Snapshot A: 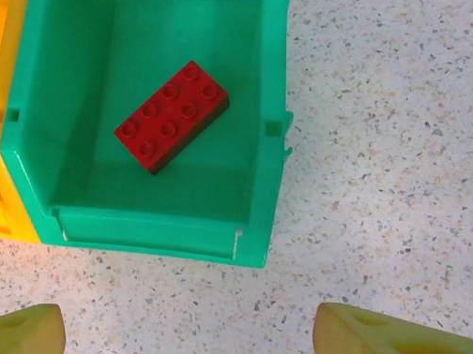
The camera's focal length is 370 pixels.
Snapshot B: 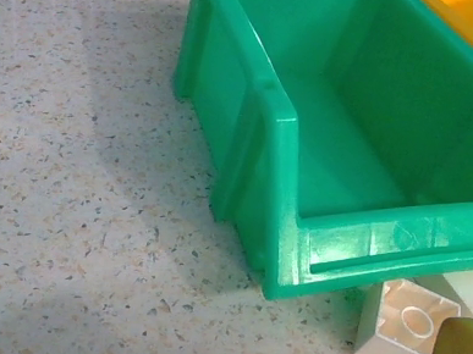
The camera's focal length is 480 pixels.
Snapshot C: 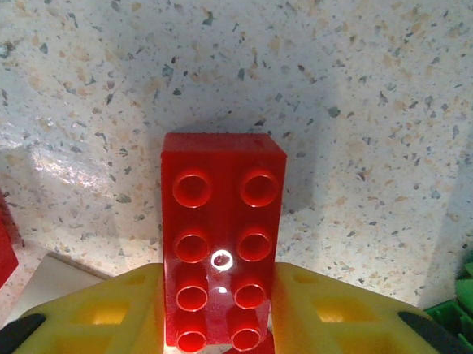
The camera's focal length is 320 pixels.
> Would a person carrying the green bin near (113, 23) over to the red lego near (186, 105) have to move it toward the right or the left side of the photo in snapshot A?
right
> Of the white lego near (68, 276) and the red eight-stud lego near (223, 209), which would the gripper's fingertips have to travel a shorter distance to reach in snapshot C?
the red eight-stud lego
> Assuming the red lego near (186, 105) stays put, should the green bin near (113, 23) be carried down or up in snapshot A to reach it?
down
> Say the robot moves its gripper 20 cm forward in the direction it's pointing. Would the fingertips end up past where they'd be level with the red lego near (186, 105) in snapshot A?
yes
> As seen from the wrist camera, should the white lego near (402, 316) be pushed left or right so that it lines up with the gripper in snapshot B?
left
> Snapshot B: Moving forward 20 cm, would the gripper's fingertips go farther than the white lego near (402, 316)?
yes
